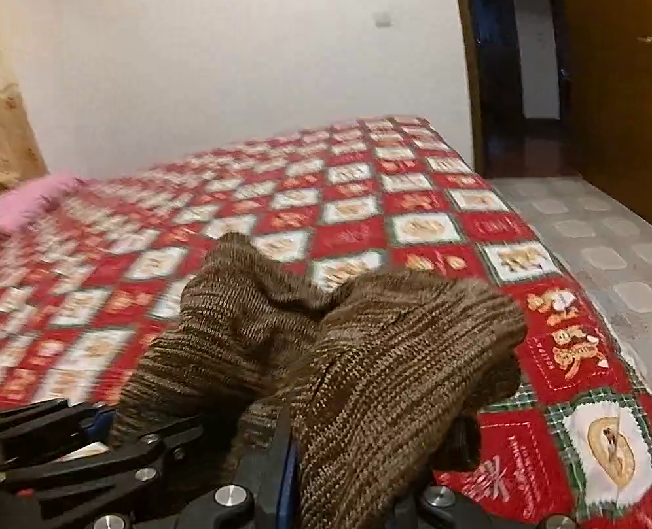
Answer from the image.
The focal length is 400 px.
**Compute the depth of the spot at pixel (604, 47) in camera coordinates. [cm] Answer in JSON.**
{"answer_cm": 166.4}

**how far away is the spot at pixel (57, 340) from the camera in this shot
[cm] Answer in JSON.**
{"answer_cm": 44.0}

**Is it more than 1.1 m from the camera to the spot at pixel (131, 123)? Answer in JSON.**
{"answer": true}

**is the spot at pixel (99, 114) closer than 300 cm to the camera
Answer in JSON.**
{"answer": true}

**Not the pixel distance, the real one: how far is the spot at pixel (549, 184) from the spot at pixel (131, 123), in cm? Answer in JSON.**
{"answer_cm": 249.6}

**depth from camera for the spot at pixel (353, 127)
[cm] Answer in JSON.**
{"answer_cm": 122.6}

